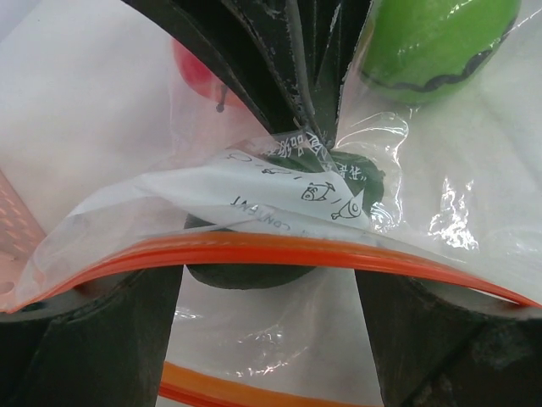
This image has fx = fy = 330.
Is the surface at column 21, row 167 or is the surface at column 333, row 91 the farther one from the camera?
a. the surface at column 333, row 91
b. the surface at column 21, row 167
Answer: b
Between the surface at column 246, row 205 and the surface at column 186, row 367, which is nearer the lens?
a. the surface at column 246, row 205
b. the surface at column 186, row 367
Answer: a
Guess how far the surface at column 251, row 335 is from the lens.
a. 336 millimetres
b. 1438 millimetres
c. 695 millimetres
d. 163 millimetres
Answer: d
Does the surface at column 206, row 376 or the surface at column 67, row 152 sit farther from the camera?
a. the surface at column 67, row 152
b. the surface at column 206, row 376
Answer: a
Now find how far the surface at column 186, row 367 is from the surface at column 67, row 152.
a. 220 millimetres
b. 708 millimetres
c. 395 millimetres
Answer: a
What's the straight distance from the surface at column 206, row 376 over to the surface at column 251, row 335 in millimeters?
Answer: 29 millimetres
